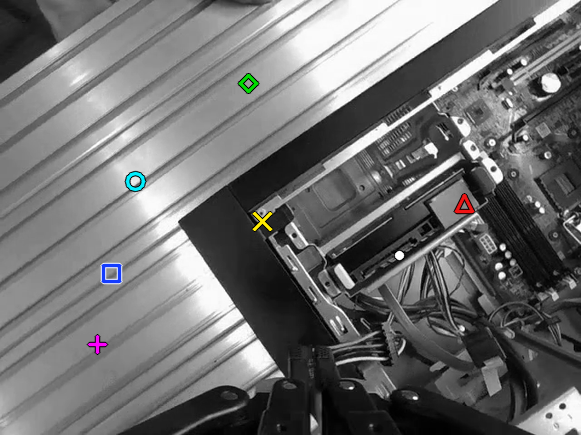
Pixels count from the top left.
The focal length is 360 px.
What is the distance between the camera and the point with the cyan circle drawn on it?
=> 385 millimetres
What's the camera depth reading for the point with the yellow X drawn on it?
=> 213 millimetres
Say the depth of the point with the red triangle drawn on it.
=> 223 millimetres
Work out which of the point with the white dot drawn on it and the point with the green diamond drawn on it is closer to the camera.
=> the point with the white dot drawn on it
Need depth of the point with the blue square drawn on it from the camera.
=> 384 millimetres
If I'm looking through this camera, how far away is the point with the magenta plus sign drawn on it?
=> 382 millimetres
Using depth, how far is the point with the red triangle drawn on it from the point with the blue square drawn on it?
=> 348 millimetres
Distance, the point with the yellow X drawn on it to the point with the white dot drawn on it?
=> 92 millimetres
